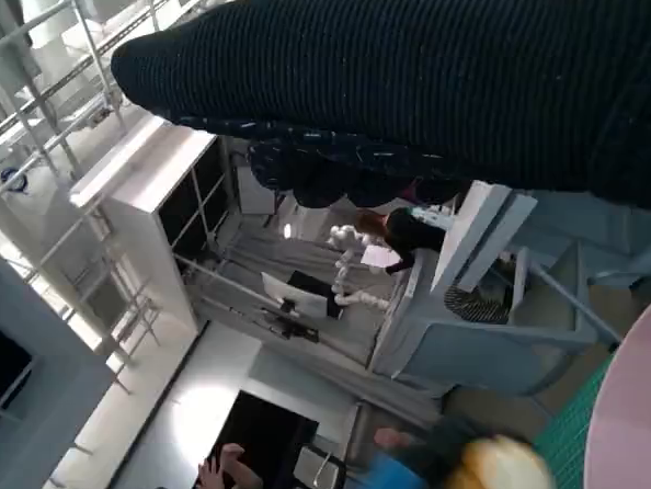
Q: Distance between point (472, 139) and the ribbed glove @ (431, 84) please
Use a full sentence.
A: Going straight from point (472, 139) to the ribbed glove @ (431, 84) covers 0.010 m.
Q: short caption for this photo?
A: Sideways view of a busy indoor workspace
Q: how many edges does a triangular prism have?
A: 9 edges
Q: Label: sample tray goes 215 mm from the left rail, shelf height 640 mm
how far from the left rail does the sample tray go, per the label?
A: 215 mm
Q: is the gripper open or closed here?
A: Can't tell, no clear pair of jaws is visible in this view.
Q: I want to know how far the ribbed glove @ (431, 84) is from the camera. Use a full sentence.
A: Seen from the camera, the ribbed glove @ (431, 84) lies at a depth of 0.066 m.
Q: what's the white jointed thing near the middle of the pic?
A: A robot arm
